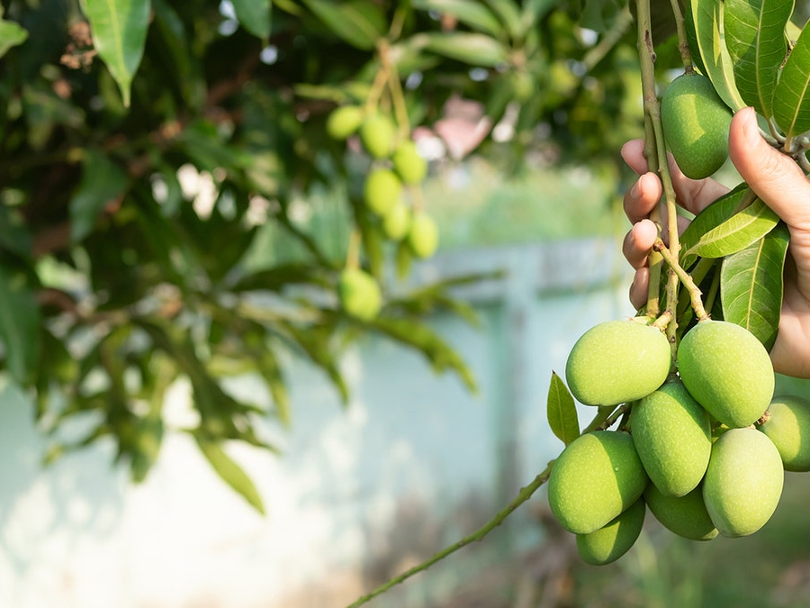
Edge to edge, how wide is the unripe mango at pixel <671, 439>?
3.7 cm.
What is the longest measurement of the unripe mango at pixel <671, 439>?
5.3 cm.
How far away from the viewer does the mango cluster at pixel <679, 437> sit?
65.2 cm.
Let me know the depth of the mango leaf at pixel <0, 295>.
116.9 cm.
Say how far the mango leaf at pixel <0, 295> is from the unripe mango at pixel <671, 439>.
71.2 cm.
